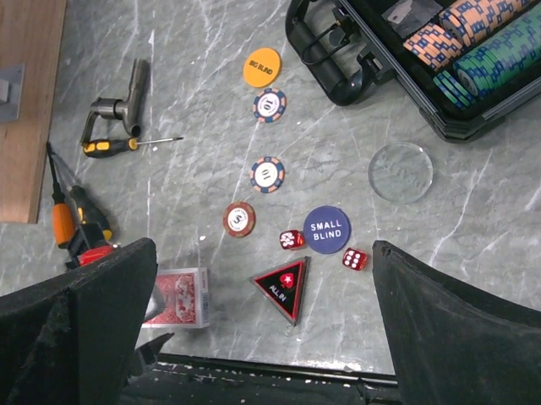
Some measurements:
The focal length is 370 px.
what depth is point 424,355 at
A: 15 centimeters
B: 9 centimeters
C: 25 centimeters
B

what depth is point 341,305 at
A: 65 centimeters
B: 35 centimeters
B

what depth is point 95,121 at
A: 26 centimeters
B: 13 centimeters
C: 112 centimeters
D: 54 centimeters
D

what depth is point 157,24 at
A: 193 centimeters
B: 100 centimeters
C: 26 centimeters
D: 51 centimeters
D

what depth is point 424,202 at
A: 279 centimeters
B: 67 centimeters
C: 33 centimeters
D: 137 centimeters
C

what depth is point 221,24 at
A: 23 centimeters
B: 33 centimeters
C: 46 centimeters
C

